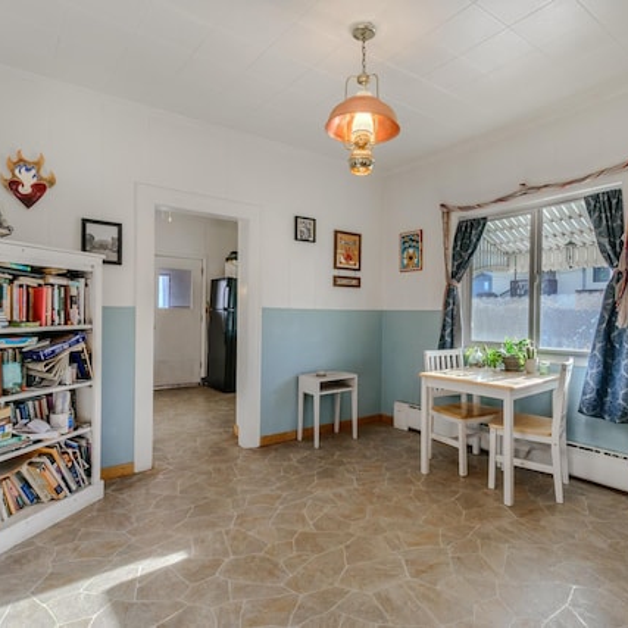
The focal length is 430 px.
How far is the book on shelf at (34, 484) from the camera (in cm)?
248.6
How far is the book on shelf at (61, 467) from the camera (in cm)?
258.0
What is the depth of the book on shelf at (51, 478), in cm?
253.1
